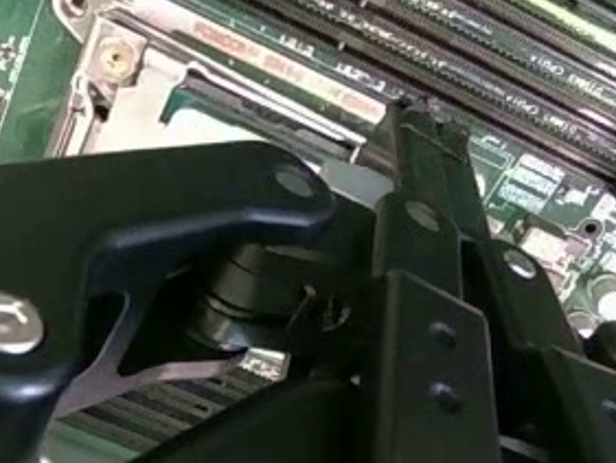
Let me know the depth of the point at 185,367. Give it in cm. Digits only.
11.0
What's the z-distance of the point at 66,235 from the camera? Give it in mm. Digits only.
86
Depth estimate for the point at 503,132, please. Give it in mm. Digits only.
187
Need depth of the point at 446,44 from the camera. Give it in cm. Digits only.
17.9
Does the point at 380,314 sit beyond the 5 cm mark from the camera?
yes
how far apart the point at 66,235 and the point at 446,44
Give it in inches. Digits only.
4.5
